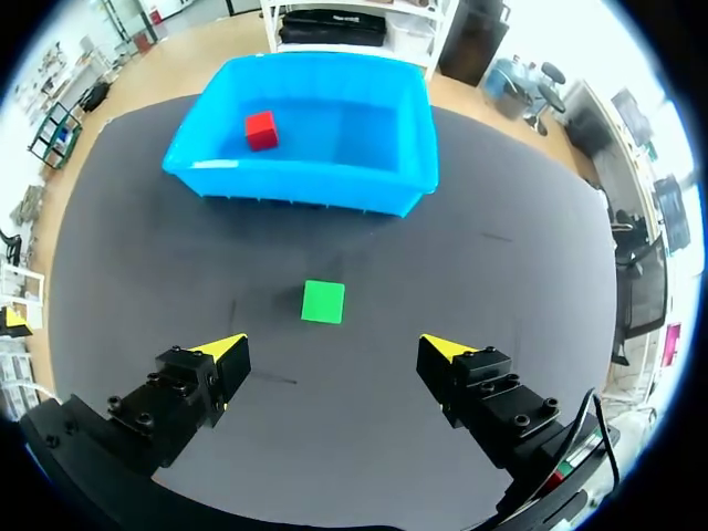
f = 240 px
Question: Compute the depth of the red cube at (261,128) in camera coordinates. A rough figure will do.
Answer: 20 centimetres.

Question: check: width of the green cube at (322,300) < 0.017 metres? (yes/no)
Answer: No.

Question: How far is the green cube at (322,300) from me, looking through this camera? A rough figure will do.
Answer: 17 centimetres.

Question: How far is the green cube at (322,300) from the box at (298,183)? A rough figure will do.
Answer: 9 centimetres.

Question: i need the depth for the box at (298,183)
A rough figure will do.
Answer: 18 centimetres.

